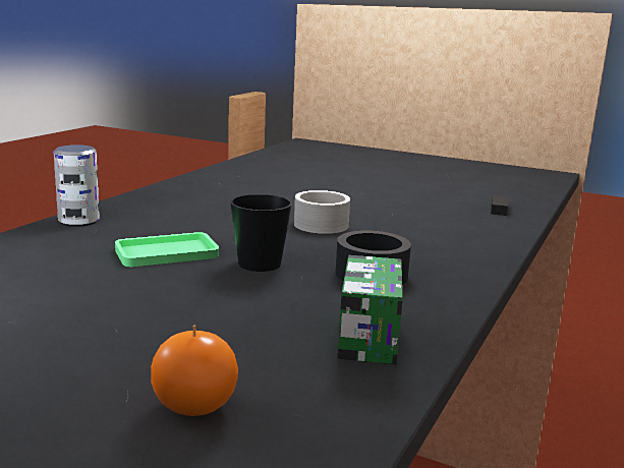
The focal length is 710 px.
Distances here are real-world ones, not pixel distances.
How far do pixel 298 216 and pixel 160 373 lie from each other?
593 mm

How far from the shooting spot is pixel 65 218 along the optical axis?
1.12 meters

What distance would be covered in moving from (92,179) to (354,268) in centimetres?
52.8

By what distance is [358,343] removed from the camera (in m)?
0.74

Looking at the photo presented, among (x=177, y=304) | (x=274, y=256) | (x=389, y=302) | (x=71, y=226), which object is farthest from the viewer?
(x=71, y=226)

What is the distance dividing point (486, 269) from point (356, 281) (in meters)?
0.34

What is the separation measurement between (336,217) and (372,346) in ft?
1.44

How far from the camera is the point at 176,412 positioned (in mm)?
620

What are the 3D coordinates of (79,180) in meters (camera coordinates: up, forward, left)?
(0.084, 1.105, 0.366)

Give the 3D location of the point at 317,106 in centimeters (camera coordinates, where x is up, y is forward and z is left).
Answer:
(34.1, 191.1, -1.3)

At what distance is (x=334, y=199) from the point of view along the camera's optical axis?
3.999ft

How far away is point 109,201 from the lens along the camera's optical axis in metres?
1.27

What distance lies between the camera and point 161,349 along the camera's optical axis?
0.62 m

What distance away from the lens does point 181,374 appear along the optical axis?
1.957 ft

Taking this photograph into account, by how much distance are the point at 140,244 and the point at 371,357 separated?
1.488 feet

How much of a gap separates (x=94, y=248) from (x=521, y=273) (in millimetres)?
630

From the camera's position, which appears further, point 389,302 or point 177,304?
point 177,304

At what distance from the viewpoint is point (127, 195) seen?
1320 mm

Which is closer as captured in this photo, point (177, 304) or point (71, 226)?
point (177, 304)

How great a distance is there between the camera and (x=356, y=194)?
140.2 centimetres

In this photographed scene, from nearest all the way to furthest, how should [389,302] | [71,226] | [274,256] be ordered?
[389,302] → [274,256] → [71,226]

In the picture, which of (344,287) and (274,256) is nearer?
(344,287)

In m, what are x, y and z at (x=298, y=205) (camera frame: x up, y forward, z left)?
(0.047, 1.164, 0.022)
